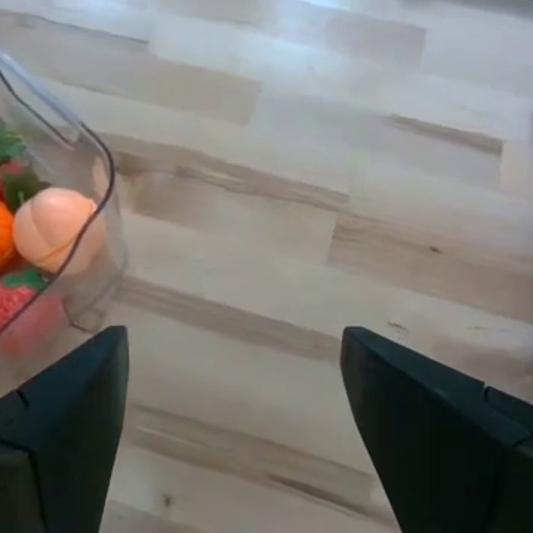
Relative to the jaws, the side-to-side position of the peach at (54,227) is 99 millimetres to the left.
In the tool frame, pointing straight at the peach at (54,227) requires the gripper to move down.
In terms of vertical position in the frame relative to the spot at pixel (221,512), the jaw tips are further up.
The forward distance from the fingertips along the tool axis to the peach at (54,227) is 177 millimetres.
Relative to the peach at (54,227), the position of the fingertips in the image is lower.
